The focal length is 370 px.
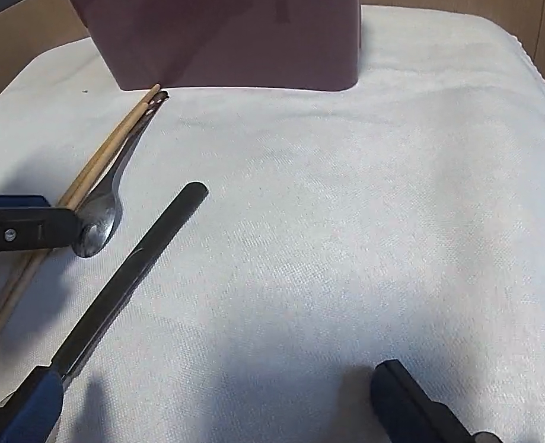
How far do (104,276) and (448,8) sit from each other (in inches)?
14.60

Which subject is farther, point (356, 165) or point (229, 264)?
point (356, 165)

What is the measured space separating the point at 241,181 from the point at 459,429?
0.14 metres

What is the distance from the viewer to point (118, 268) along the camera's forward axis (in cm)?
15.0

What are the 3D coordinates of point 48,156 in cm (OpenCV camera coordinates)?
(-15.1, -4.9, 21.6)

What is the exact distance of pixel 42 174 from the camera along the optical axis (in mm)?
204

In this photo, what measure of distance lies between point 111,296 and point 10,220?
5.3 cm

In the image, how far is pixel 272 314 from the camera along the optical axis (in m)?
0.13

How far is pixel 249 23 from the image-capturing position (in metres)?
0.19

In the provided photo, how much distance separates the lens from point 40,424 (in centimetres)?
7.3

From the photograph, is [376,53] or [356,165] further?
[376,53]

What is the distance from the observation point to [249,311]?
0.13 m

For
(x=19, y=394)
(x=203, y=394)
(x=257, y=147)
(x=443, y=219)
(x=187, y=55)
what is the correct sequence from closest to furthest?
(x=19, y=394) → (x=203, y=394) → (x=443, y=219) → (x=257, y=147) → (x=187, y=55)

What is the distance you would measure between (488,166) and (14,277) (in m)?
0.24

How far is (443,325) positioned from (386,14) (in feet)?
0.94

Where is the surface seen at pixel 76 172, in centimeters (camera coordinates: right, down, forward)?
(-11.7, -3.2, 19.8)

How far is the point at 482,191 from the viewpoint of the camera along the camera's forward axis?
0.15m

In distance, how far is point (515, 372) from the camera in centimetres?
9.8

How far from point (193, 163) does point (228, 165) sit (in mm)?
20

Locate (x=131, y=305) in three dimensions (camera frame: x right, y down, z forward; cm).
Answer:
(-5.7, 3.4, 13.7)

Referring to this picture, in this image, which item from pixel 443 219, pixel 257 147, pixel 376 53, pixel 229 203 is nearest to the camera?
pixel 443 219

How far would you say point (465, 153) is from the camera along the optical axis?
0.533ft

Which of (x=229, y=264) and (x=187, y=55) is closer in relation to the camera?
(x=229, y=264)
